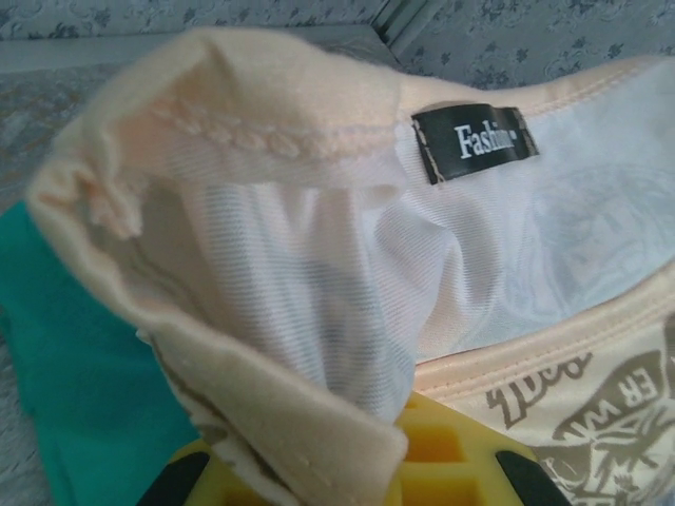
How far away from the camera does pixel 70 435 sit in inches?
5.60

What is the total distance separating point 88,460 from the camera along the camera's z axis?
0.142m

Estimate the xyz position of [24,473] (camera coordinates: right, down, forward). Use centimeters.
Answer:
(-10.5, 7.3, 13.5)

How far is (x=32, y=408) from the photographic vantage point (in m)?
0.141

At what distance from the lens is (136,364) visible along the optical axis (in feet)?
0.535

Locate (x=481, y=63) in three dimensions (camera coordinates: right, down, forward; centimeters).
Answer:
(16.0, -21.9, 47.3)

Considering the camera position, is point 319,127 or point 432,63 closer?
point 319,127

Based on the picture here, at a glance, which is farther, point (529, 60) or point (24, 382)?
point (529, 60)

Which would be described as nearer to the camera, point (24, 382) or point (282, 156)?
point (282, 156)

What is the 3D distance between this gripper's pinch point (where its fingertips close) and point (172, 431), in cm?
10.1

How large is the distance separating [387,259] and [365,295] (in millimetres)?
13

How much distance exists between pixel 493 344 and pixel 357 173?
58 mm

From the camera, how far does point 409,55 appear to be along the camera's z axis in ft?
1.691

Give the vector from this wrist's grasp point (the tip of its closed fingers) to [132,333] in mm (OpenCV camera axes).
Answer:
(-87, -3, 74)

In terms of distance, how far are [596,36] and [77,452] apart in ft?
1.691

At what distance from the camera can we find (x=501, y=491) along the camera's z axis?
0.174 feet

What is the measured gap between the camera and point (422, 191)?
8.5cm

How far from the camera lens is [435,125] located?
0.087 meters

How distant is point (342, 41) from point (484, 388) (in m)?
0.371

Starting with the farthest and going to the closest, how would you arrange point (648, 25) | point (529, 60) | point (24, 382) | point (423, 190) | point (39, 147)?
point (529, 60) → point (648, 25) → point (39, 147) → point (24, 382) → point (423, 190)

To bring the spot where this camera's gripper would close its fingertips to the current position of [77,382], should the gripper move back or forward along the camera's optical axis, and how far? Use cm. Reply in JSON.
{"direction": "forward", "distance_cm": 5.7}

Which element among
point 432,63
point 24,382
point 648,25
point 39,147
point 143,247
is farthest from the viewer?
point 432,63

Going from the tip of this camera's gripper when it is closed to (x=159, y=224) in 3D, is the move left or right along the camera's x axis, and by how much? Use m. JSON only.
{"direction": "left", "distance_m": 0.028}

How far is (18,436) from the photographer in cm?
13.8

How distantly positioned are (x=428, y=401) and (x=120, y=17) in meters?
0.275

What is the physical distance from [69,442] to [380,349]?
0.137m

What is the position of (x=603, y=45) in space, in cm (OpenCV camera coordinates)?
(25.7, -20.5, 40.3)
